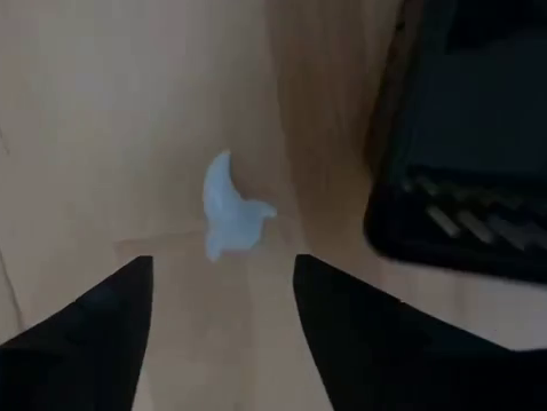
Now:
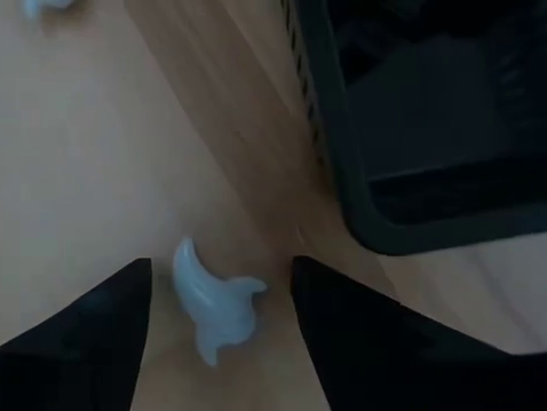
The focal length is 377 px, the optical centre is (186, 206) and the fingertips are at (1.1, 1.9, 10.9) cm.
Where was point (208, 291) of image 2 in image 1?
[229, 203]
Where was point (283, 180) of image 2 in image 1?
[330, 121]
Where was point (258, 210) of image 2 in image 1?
[295, 150]
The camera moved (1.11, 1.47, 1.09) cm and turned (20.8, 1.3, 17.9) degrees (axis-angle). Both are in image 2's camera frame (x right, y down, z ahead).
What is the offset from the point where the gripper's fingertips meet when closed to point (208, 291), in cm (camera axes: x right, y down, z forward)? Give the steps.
In image 1: (229, 203)
Lens distortion: small
Without the rotation = (229, 203) rotated by (-20.8, -1.3, -17.9) degrees = (242, 330)
Disparity in y = 330 - 291 = 39 px
Pixels from centre = 330 - 206 = 124 px
Depth = (focal length * move down - pixels from centre * move ahead) / disparity = (377 * 1.47 - 124 * 1.09) / 39 = (554.19 - 135.16) / 39 = 419.03 / 39 = 10.7 cm
Right of the camera = (x - centre x) * depth / focal length = (208 - 186) * 10.7 / 377 = 0.6 cm
Down from the camera = (y - centre y) * depth / focal length = (291 - 206) * 10.7 / 377 = 2.4 cm
Offset = (right, down, depth) - fingertips = (0.6, 2.4, 10.7) - (1.1, 1.9, 10.9) = (-0.5, 0.5, -0.2) cm
Between the fingers? yes
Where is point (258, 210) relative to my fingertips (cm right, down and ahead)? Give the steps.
In image 1: (295, 150)
Lens distortion: small
Without the rotation = (295, 150) rotated by (-20.8, -1.3, -17.9) degrees = (285, 257)
Disparity in y = 257 - 210 = 47 px
Pixels from centre = 257 - 206 = 51 px
Depth = (focal length * move down - pixels from centre * move ahead) / disparity = (377 * 1.47 - 51 * 1.09) / 47 = (554.19 - 55.59) / 47 = 498.6 / 47 = 10.6 cm
Right of the camera = (x - centre x) * depth / focal length = (258 - 186) * 10.6 / 377 = 2.0 cm
Down from the camera = (y - centre y) * depth / focal length = (210 - 206) * 10.6 / 377 = 0.1 cm
Offset = (right, down, depth) - fingertips = (2.0, 0.1, 10.6) - (1.1, 1.9, 10.9) = (0.9, -1.8, -0.3) cm
Between the fingers? maybe
